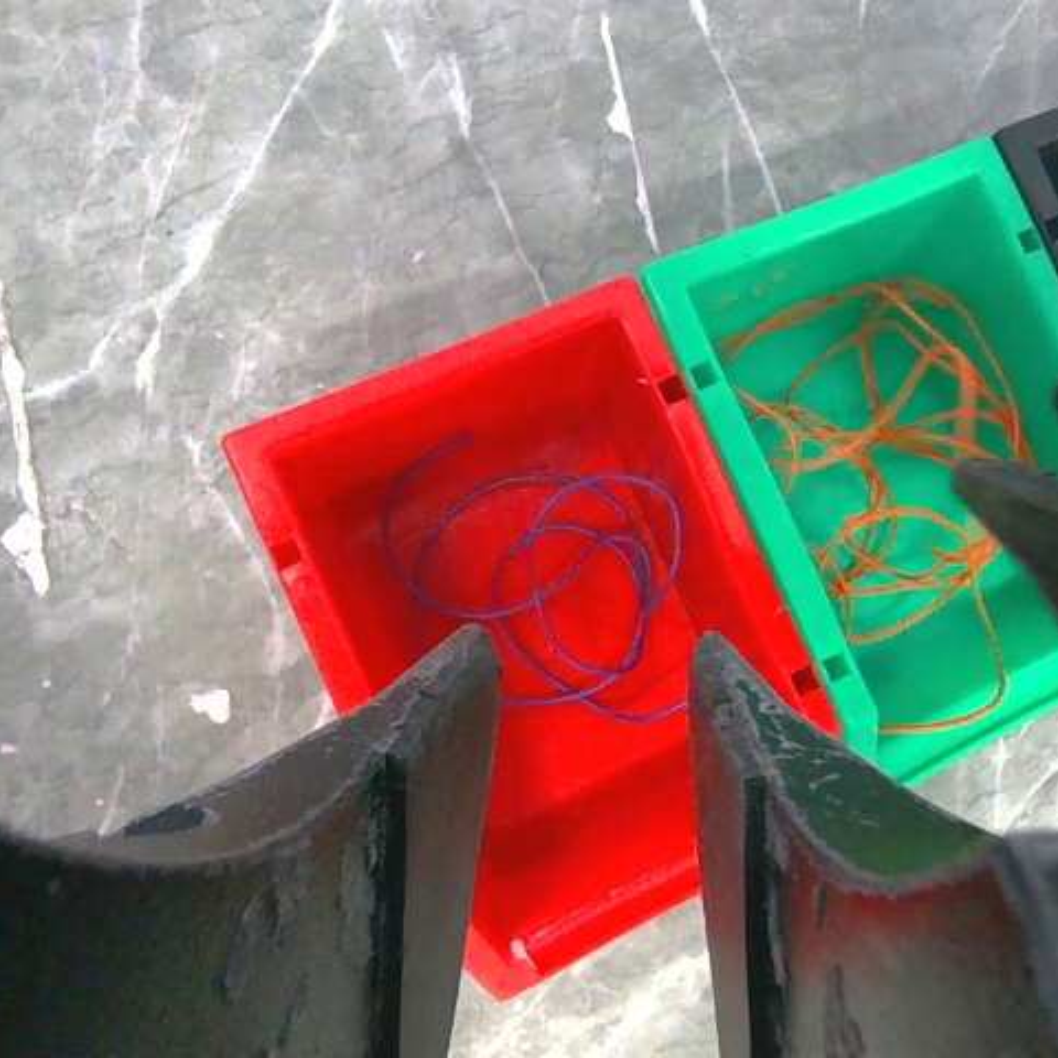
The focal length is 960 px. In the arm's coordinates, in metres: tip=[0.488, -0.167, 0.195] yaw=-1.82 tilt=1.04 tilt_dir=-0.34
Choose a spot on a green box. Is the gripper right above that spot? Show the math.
Green box: pixel (807, 221)
Where the gripper would land: (528, 661)
Error right in the image ~ 0.072 m
Error up in the image ~ 0.126 m
Image right, in the arm's axes = (cos(yaw), sin(yaw)) = (cos(-1.82), sin(-1.82)) = (-0.247, -0.969)
Image up, in the arm's axes = (-sin(yaw), cos(yaw)) = (0.969, -0.247)
Move = error right * image right + error up * image up = 0.072 * (-0.247, -0.969) + 0.126 * (0.969, -0.247) = (0.104, -0.101) m
New position = tip + move = (0.488, -0.167) + (0.104, -0.101) = (0.592, -0.268) m
Distance to move = sqrt(0.104**2 + (-0.101)**2) = 0.145 m
Lined up (within 0.02 m)? 0.145 >= 0.02, so no
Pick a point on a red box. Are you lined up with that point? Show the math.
Red box: pixel (276, 497)
Where the gripper would land: (528, 661)
Error right in the image ~ -0.070 m
Error up in the image ~ 0.040 m
Image right, in the arm's axes = (cos(yaw), sin(yaw)) = (cos(-1.82), sin(-1.82)) = (-0.247, -0.969)
Image up, in the arm's axes = (-sin(yaw), cos(yaw)) = (0.969, -0.247)
Move = error right * image right + error up * image up = -0.070 * (-0.247, -0.969) + 0.040 * (0.969, -0.247) = (0.056, 0.058) m
New position = tip + move = (0.488, -0.167) + (0.056, 0.058) = (0.544, -0.109) m
Distance to move = sqrt(0.056**2 + 0.058**2) = 0.081 m
Lined up (within 0.02 m)? 0.081 >= 0.02, so no
